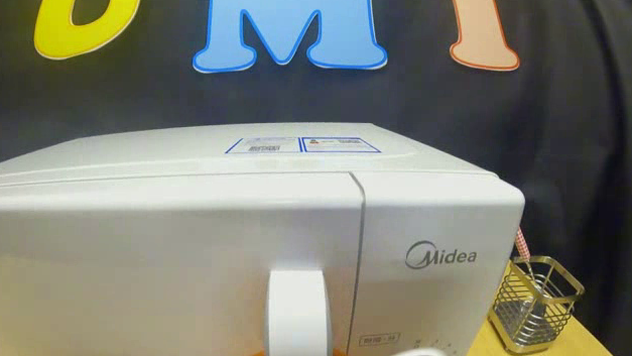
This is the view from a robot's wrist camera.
[request] What's the camera's distance to the spot at pixel <141, 293>? Round it.
[reply] approx. 11 centimeters
[request] The spot at pixel <72, 337> closer than 7.1 centimeters to the lens? Answer yes or no.
[reply] no
[request] what is distance of the boxy white microwave near <131, 280> to the camera
Round it.
[reply] approx. 11 centimeters
